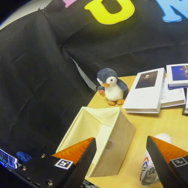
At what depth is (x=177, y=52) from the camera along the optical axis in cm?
40.5

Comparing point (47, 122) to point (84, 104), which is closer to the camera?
point (47, 122)

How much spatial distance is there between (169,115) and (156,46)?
1.560ft

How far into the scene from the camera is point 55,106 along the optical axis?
98.1 cm

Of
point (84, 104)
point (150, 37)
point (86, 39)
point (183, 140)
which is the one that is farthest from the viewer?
point (84, 104)

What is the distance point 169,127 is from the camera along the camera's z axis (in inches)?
11.39

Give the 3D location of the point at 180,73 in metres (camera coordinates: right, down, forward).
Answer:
(0.374, -0.115, 0.326)

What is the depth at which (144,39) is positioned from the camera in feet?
1.629

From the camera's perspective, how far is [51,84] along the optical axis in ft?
3.141

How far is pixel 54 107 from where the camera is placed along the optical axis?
0.975m

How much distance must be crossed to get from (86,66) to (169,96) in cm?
86.6

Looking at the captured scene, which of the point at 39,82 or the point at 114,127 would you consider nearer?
the point at 114,127

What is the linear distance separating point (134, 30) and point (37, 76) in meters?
0.893

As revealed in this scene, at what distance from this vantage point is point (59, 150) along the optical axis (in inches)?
12.88

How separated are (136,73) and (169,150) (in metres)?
0.754

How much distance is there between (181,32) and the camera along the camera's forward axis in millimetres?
299

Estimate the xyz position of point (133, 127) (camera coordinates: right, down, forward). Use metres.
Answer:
(0.153, 0.155, 0.371)
